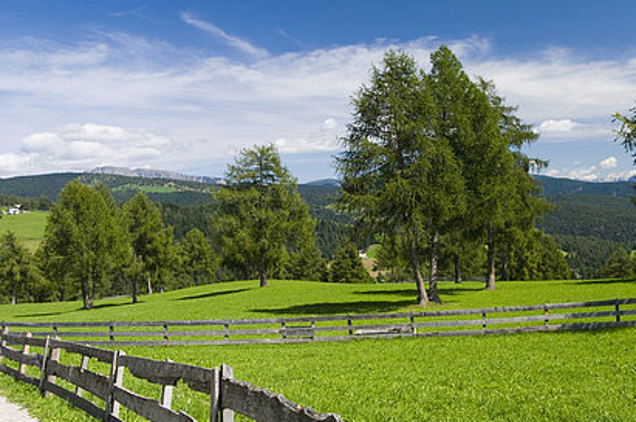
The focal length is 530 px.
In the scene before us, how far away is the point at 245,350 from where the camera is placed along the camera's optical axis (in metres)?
23.0

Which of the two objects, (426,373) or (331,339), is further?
(331,339)

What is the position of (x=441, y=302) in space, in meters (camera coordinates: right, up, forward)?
(8.28, -6.07, 34.89)

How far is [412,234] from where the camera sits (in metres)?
31.1

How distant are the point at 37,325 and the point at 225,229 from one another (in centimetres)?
2883

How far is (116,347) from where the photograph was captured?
25.7 meters

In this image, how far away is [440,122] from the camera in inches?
1320

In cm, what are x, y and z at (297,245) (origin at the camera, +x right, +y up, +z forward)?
(-197, -353, 5621)

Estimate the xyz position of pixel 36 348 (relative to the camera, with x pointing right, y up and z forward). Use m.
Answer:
(-13.09, -6.42, 26.73)

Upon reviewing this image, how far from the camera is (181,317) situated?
3848cm

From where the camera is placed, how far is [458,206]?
107 feet

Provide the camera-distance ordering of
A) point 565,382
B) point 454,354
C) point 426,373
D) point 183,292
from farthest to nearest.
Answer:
point 183,292
point 454,354
point 426,373
point 565,382

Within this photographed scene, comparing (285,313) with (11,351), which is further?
(285,313)

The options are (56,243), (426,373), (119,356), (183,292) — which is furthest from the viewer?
(183,292)

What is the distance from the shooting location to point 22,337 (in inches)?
656

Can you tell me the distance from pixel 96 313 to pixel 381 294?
2587cm

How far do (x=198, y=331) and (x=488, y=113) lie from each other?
74.7 feet

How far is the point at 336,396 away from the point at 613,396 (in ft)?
19.6

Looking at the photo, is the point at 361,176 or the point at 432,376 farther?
the point at 361,176

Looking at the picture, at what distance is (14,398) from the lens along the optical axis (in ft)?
45.7

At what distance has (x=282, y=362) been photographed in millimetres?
18909

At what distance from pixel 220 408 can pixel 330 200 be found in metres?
26.9

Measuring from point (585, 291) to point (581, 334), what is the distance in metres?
17.7
